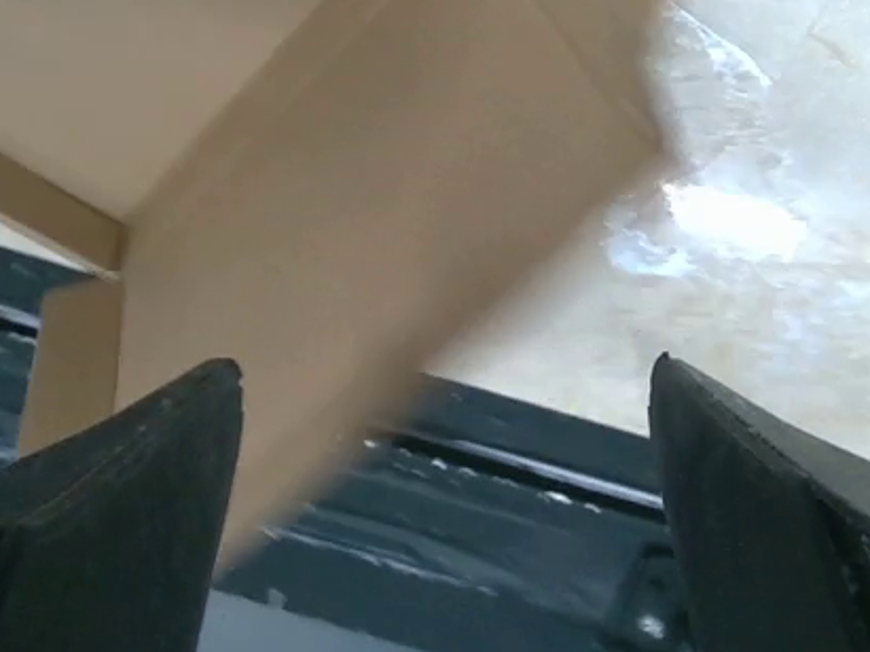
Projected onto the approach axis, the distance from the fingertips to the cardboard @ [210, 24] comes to 18.9 cm.
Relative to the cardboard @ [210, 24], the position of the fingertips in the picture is lower.
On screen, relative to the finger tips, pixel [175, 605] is lower.
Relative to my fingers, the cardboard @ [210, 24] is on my left.
